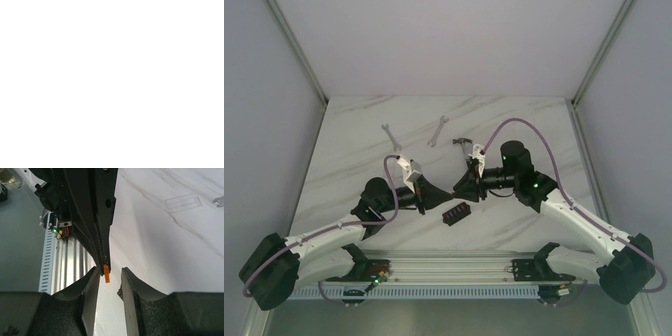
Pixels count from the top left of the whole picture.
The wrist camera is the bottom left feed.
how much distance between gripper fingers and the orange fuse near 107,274 around 0.6 inches
